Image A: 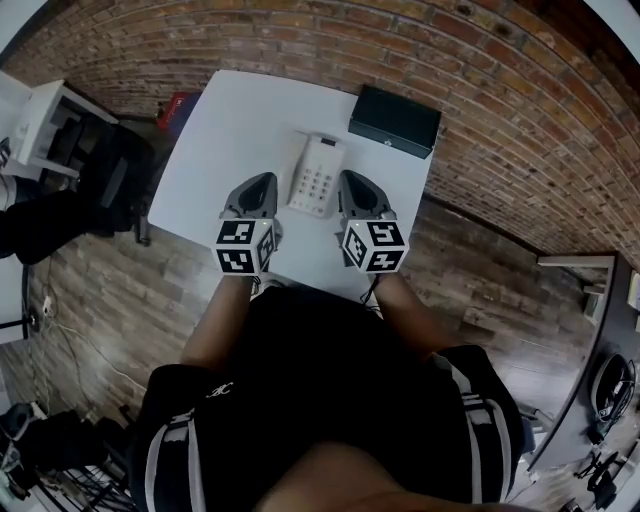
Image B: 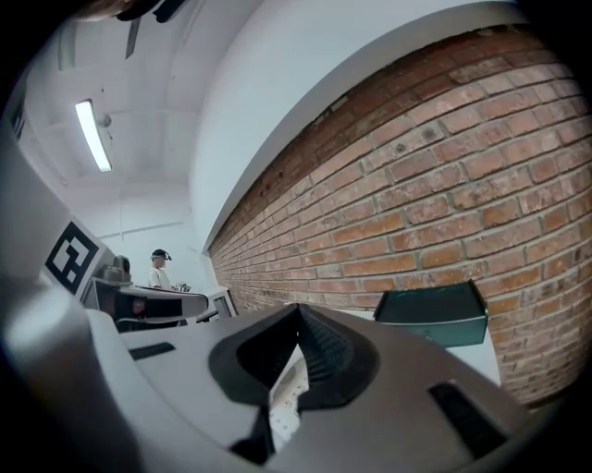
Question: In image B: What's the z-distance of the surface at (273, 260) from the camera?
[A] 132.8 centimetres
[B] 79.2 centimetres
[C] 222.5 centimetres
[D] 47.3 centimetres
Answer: B

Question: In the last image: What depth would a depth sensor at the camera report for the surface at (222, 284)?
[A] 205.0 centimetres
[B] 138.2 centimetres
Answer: A

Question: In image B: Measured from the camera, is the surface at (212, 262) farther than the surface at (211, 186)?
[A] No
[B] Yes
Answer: B

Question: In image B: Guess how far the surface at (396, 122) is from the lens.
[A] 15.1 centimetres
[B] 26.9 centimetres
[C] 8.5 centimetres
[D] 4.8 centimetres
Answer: B

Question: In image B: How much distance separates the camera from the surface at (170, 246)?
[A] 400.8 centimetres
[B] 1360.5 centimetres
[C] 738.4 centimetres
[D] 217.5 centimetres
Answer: D

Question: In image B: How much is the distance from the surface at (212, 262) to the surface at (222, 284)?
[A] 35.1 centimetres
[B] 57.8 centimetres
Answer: B

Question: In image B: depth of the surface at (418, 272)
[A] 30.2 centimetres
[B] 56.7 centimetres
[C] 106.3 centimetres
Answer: A

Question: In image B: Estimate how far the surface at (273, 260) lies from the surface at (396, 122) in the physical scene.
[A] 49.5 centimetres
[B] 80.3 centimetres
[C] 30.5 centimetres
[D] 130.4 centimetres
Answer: B

